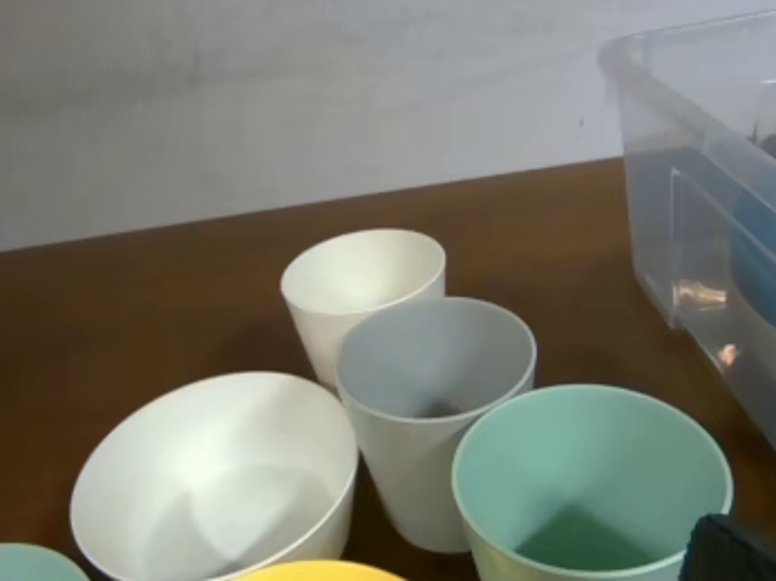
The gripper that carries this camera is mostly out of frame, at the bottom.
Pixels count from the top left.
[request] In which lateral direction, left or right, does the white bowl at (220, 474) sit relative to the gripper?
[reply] Left.
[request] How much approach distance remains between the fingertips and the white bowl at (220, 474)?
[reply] 212 mm.
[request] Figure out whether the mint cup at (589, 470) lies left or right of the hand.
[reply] Right.
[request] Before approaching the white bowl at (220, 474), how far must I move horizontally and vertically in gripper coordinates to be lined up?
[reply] Shift 61 mm to the left and 161 mm down.
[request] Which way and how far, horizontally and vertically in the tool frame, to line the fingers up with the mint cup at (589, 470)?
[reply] The sideways and vertical offset from the gripper's axis to the mint cup at (589, 470) is 86 mm to the right and 93 mm down.
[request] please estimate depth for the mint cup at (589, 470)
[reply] 254 mm or so.
